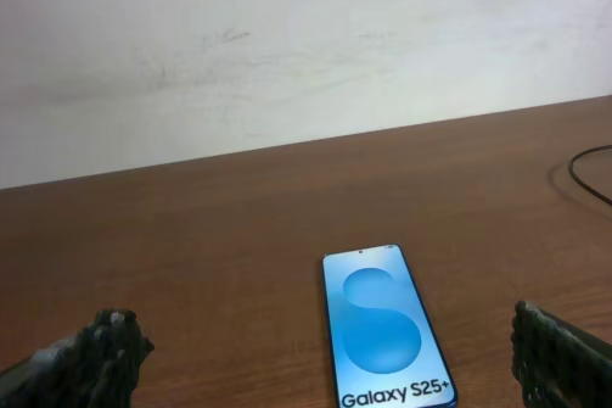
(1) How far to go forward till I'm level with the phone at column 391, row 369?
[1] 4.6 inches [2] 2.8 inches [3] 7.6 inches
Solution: 1
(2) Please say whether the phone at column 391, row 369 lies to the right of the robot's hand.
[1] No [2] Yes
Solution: 2
